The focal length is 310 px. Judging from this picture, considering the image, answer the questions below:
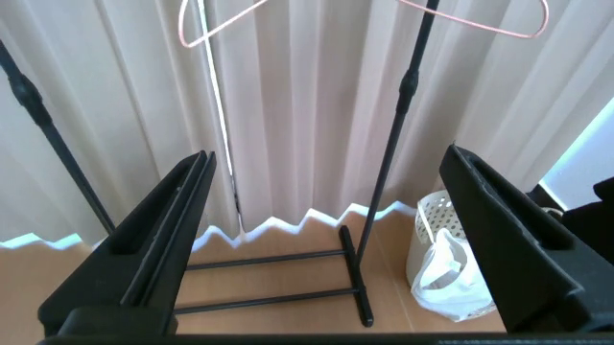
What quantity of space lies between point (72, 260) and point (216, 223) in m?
0.582

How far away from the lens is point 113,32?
71.0 cm

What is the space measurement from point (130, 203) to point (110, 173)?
0.523ft

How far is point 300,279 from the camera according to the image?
3.997 feet

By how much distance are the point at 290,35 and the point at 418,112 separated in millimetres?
515

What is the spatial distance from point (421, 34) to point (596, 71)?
2.999 feet

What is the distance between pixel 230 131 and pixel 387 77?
518mm

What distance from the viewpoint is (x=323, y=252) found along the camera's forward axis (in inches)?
50.85

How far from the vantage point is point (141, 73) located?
80.0 cm

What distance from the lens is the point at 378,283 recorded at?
1.221 meters

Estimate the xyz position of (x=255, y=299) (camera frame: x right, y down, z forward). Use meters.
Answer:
(-0.180, 0.469, 1.149)

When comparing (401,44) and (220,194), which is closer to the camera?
(401,44)

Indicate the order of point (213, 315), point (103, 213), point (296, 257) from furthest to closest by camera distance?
point (296, 257), point (213, 315), point (103, 213)

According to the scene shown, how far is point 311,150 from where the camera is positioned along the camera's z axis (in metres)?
1.154

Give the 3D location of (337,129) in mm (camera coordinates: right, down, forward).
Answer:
(110, -142, 1076)

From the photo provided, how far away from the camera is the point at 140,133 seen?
3.047 feet

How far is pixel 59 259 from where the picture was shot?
1.247m

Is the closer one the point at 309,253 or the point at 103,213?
the point at 103,213

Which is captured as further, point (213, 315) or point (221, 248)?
point (221, 248)

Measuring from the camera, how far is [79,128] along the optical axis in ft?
2.888

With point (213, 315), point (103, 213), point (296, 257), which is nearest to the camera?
point (103, 213)

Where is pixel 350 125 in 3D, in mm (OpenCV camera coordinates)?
(150, -152, 1034)

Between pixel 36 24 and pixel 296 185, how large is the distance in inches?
33.07
